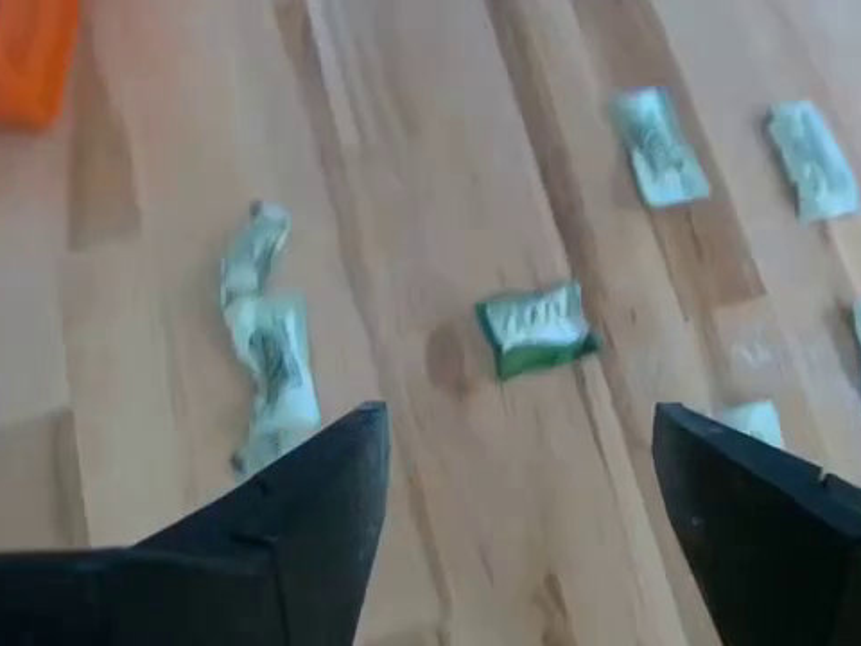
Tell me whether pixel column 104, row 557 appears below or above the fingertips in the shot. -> Below.
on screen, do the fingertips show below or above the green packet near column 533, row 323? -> Below.
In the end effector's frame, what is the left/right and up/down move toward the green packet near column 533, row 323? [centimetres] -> 1.6 cm to the right, then 3.3 cm down.
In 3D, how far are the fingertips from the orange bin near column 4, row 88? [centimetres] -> 25.0 cm.
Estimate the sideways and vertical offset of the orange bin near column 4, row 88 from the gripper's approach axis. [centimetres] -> 19.3 cm to the left, then 6.3 cm up.
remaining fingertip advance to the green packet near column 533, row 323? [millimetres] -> 142 mm.
